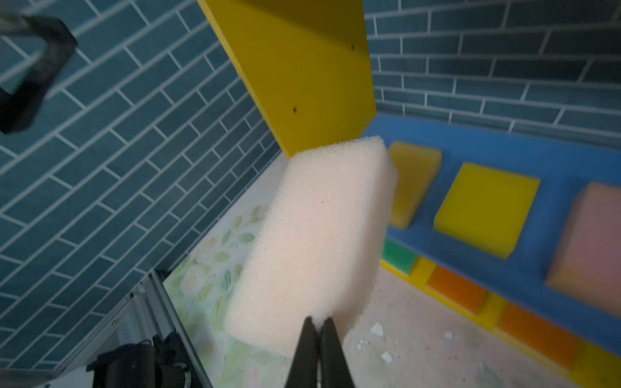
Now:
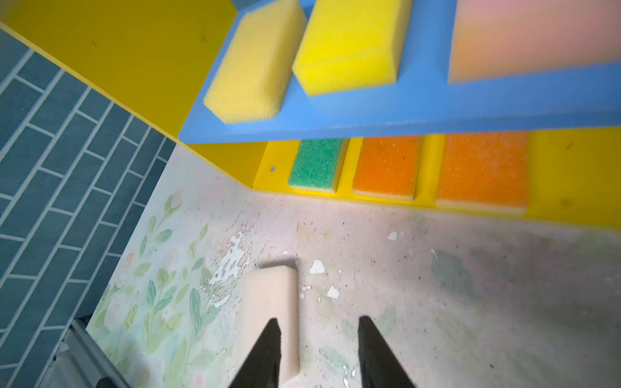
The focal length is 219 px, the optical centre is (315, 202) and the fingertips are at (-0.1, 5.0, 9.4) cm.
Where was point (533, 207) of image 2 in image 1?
[576, 372]
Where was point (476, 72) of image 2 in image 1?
[565, 292]
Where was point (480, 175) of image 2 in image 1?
[538, 327]
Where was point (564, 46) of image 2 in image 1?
out of view
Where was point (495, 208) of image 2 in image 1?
[544, 358]
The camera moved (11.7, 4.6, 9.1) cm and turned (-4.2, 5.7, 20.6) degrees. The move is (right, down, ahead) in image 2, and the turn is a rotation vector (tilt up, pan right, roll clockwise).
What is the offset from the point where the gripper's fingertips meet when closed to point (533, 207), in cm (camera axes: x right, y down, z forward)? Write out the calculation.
In image 1: (576, 372)
Lens distortion: small, but non-square pixels can throw off triangulation
Estimated depth ~ 19.8 cm
Right of the camera ~ 19.7 cm
Down from the camera ~ 0.3 cm
From the fingertips = (right, down, depth) - fingertips = (19.7, 0.3, 19.8) - (-0.1, 5.0, 9.4) = (19.8, -4.7, 10.4) cm
Would closing now pinch that exact spot? no
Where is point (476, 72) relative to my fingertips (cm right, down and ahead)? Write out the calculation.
In image 1: (565, 292)
Lens distortion: small, but non-square pixels can throw off triangulation
Estimated depth ~ 11.9 cm
Right of the camera ~ 8.8 cm
Down from the camera ~ -6.7 cm
From the fingertips = (right, down, depth) - fingertips = (8.8, -6.7, 11.9) - (-0.1, 5.0, 9.4) = (8.9, -11.7, 2.5) cm
Would closing now pinch that exact spot? no
